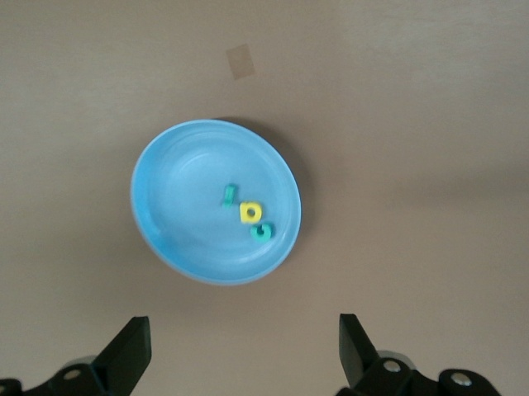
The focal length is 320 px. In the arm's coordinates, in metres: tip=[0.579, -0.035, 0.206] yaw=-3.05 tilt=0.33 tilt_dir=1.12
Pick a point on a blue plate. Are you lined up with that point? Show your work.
Blue plate: pixel (184, 171)
Where the gripper would land: (289, 192)
Gap right in the picture: about -0.122 m
Gap up in the picture: about 0.018 m
Picture right, in the arm's axes = (cos(yaw), sin(yaw)) = (cos(-3.05), sin(-3.05)) = (-0.996, -0.091)
Picture up, in the arm's axes = (-sin(yaw), cos(yaw)) = (0.091, -0.996)
Move = gap right * picture right + gap up * picture up = -0.122 * (-0.996, -0.091) + 0.018 * (0.091, -0.996) = (0.123, -0.007) m
Target = tip + move = (0.579, -0.035) + (0.123, -0.007) = (0.702, -0.042) m
Distance to move = sqrt(0.123^2 + (-0.007)^2) = 0.123 m
Lined up (within 0.02 m)? 0.123 >= 0.02, so no
